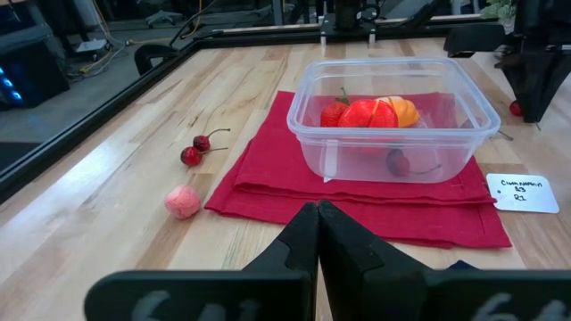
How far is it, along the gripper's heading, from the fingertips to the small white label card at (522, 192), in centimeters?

14 centimeters

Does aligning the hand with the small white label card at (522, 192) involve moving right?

Yes

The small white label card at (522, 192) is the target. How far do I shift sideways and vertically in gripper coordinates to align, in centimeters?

Right by 20 centimeters; down by 6 centimeters

